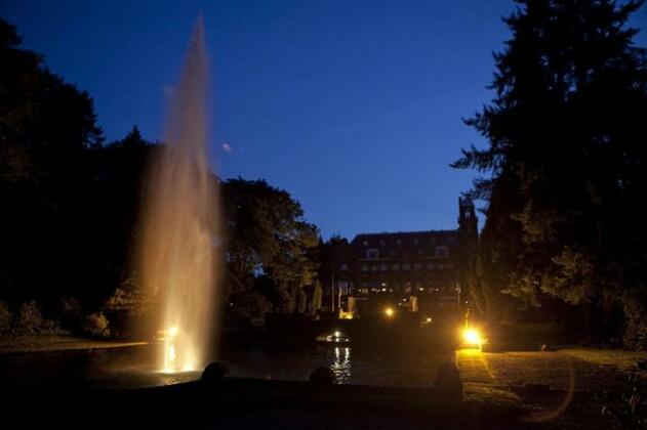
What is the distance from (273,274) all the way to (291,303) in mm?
3996

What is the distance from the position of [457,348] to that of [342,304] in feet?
172

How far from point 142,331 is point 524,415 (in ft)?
96.4

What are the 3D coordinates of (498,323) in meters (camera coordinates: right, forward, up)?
(13.30, 38.34, -8.21)

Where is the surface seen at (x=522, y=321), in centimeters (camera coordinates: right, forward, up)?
(1562, 3969, -841)

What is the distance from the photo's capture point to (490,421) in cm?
815

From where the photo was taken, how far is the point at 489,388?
10.4 m

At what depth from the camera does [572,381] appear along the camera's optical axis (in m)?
12.9

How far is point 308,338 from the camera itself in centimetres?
3450

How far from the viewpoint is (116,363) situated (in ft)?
62.6

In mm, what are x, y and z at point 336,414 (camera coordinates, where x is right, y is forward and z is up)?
(233, 8836, -3487)

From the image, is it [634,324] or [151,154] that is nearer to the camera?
[634,324]

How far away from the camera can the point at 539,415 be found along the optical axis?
337 inches

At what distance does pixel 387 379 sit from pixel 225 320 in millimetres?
32060

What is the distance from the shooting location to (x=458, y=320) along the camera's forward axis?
51688mm

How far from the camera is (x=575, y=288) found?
24.2m

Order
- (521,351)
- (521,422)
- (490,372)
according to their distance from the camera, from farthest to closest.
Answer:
(521,351) > (490,372) > (521,422)

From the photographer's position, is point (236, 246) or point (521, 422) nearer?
point (521, 422)

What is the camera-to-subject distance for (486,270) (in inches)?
1657

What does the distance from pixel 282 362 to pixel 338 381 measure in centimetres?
580

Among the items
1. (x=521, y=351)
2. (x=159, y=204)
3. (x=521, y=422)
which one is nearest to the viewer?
(x=521, y=422)

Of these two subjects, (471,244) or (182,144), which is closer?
(182,144)

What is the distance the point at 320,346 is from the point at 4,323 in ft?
56.2
